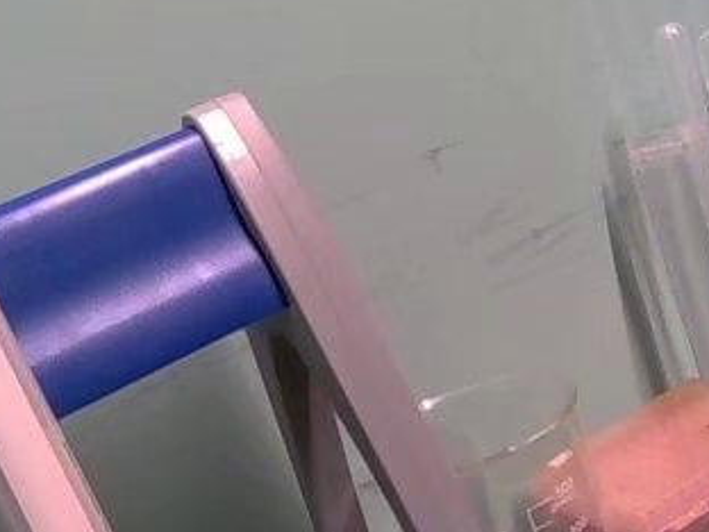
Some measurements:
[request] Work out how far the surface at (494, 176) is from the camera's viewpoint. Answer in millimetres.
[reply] The estimated depth of the surface at (494, 176) from the camera is 550 mm.
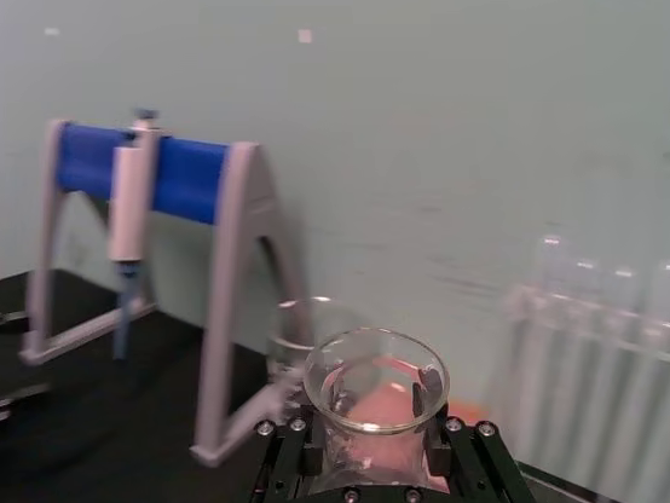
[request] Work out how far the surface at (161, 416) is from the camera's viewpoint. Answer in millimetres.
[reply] The estimated depth of the surface at (161, 416) from the camera is 489 mm.
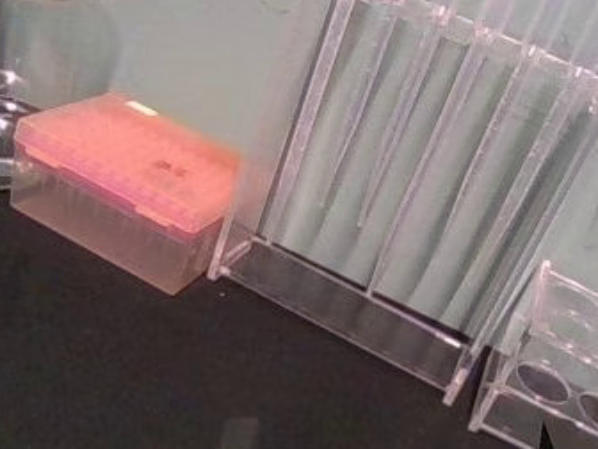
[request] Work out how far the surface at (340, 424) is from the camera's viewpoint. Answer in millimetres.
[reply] The estimated depth of the surface at (340, 424) from the camera is 340 mm.
